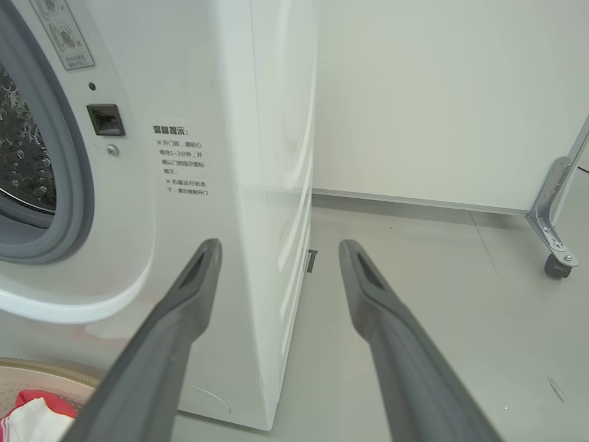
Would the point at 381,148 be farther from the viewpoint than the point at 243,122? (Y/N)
Y.
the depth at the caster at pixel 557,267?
Looks like 732 mm.
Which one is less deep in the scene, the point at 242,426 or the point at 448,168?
Going with the point at 242,426.
